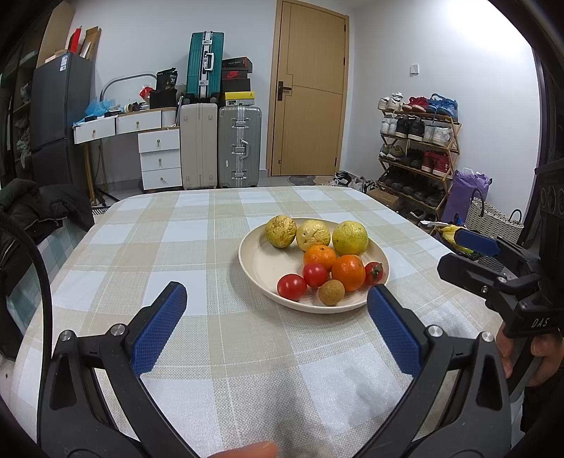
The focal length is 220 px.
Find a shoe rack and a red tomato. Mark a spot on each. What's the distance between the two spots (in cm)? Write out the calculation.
Shoe rack: pixel (453, 148), depth ~ 135.7 cm
Red tomato: pixel (290, 286), depth ~ 21.3 cm
Gap across the image ~ 170.5 cm
Depth gap = 135.7 - 21.3 = 114.4 cm
Total distance = sqrt(gap across the image**2 + depth gap**2) = sqrt(170.5**2 + 114.4**2) = 205.3 cm
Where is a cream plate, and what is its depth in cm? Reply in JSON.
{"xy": [265, 264], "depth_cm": 30.0}
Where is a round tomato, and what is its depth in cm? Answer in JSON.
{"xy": [374, 271], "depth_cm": 22.8}
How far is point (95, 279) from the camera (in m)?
0.24
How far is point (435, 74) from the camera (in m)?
1.42
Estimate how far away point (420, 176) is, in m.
1.95
